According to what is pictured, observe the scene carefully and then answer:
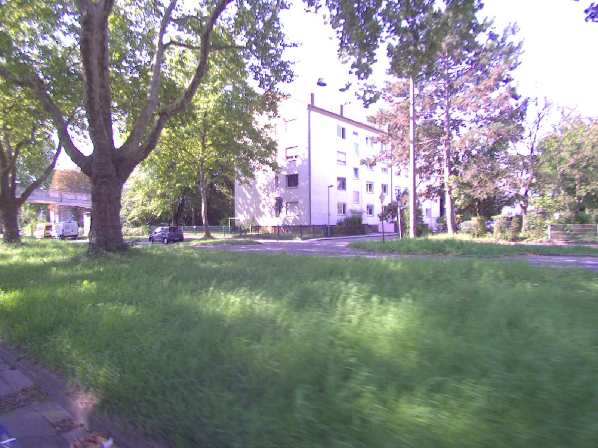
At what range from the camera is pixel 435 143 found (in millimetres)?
26936

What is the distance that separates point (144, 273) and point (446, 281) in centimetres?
596

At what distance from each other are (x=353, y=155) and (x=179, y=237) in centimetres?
2222

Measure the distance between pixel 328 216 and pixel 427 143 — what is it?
33.1 ft

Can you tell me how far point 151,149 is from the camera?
11.0 m

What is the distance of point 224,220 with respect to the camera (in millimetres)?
51373

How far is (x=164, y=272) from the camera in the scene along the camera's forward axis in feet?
24.1

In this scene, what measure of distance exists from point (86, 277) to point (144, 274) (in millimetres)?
1166

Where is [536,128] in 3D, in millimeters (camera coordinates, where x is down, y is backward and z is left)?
(-5302, -22259, -13474)

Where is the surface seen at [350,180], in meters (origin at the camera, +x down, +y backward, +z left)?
(-4.79, -43.07, -5.86)

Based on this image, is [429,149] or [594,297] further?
[429,149]

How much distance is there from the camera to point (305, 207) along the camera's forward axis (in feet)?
121

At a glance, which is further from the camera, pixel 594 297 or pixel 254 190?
pixel 254 190

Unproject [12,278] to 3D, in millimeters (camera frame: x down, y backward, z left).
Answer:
(1179, -7918, 6407)

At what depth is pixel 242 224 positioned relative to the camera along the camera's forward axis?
4291 centimetres

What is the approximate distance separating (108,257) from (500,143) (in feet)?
85.2

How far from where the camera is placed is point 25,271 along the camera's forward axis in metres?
8.28

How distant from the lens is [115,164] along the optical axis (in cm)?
1077

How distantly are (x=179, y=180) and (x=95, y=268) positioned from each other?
26.9 meters

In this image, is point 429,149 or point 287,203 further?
point 287,203

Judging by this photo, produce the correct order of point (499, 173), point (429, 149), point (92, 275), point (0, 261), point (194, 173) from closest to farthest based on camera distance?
point (92, 275) < point (0, 261) < point (499, 173) < point (429, 149) < point (194, 173)

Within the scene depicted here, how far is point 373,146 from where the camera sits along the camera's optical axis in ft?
155

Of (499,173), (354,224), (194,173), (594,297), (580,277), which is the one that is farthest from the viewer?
(354,224)
